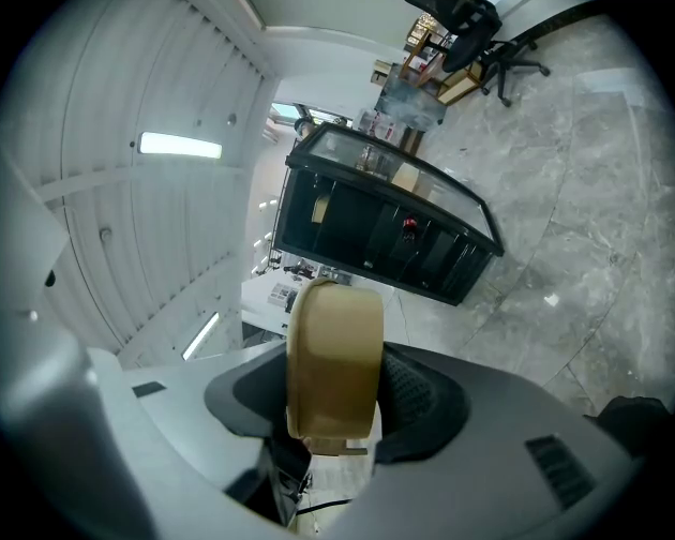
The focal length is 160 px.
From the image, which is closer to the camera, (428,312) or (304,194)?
(304,194)

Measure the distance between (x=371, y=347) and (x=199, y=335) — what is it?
358.0 cm

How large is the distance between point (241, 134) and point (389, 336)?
3.516 m

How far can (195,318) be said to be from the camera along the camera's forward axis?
245.3cm

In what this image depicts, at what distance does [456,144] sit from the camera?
0.987 metres

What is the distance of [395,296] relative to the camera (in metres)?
1.492

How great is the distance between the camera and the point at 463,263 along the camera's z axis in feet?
2.214

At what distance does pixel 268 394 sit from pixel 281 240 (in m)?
0.611

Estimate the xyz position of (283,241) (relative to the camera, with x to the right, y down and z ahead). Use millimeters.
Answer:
(-215, -112, 619)

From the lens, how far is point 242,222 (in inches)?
110.21

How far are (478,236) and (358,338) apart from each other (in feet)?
2.450

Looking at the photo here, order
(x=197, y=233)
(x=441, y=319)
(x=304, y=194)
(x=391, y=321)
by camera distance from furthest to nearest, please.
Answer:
(x=197, y=233), (x=391, y=321), (x=441, y=319), (x=304, y=194)

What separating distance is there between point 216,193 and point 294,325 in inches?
116.76

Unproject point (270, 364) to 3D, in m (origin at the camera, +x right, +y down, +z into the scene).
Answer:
(-0.032, 0.045, 0.068)

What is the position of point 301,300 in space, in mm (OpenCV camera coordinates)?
(-19, 17, 86)

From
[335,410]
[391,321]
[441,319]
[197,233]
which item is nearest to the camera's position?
[335,410]

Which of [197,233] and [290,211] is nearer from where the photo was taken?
[290,211]

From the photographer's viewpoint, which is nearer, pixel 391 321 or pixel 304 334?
pixel 304 334

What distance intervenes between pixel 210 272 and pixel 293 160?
10.296ft

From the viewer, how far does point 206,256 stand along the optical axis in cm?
235.3

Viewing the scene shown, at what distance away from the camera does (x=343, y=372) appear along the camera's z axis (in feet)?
0.260

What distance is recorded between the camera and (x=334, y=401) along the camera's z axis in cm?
7.7

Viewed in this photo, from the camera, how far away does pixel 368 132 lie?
82.59 inches
